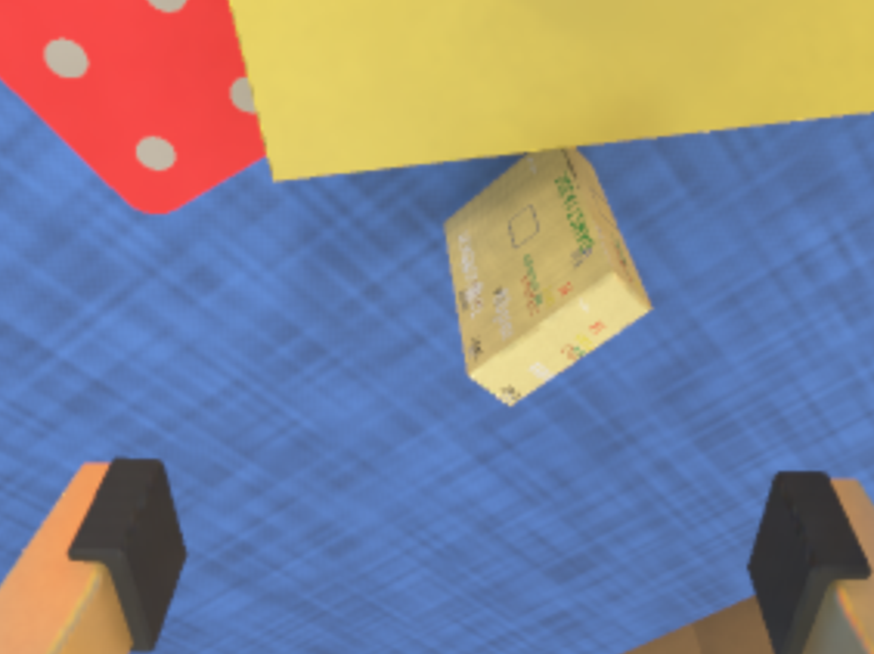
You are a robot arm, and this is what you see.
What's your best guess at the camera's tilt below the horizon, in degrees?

49°

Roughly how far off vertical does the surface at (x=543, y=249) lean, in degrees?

0°

